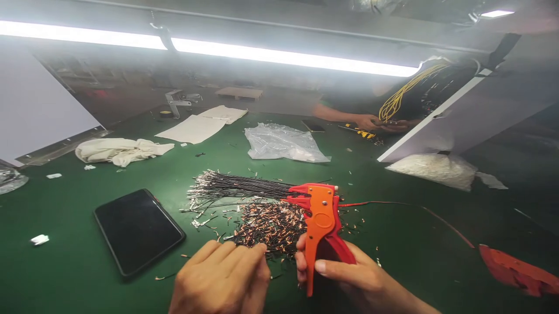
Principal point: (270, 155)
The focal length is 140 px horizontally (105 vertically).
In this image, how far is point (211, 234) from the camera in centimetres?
23.9

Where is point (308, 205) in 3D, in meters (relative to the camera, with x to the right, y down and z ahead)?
(0.055, 0.096, 0.200)

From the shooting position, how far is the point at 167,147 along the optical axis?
1.402ft

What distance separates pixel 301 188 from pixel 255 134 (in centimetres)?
31.9

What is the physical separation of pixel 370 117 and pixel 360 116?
1.66 inches

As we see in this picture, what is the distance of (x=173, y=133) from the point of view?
0.505 m

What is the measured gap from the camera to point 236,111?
72.8 cm

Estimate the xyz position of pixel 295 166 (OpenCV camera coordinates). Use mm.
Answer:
(79, 44, 422)

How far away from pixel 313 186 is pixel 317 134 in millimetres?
487

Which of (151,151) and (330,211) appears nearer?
(330,211)

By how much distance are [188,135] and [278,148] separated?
0.339 meters

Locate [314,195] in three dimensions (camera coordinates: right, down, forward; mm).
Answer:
(65, 77, 201)

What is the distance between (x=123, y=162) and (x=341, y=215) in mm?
543

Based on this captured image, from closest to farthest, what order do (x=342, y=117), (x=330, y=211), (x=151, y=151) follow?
(x=330, y=211)
(x=151, y=151)
(x=342, y=117)

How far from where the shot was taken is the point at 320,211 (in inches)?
7.46

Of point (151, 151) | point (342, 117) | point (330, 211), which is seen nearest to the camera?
point (330, 211)

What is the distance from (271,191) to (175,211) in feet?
0.653

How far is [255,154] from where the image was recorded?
424mm

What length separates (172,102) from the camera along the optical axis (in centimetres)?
58.3

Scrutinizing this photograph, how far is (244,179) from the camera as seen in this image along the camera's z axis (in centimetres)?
33.9

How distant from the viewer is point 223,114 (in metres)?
0.702

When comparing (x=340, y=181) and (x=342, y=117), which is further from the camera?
(x=342, y=117)

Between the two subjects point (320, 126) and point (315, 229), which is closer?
point (315, 229)
